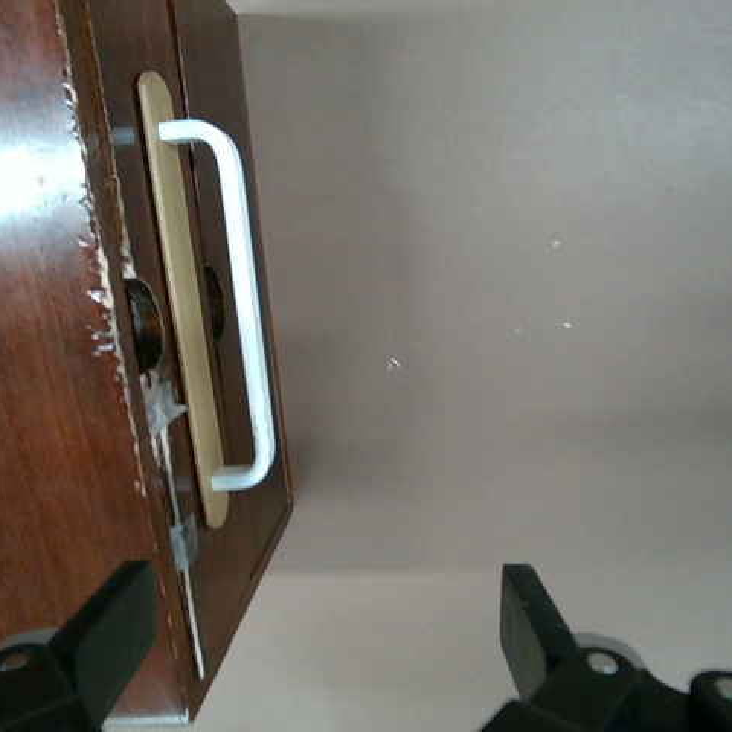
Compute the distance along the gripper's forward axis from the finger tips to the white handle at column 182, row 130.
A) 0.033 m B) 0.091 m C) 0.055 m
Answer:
B
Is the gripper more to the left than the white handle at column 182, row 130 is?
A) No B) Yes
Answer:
A
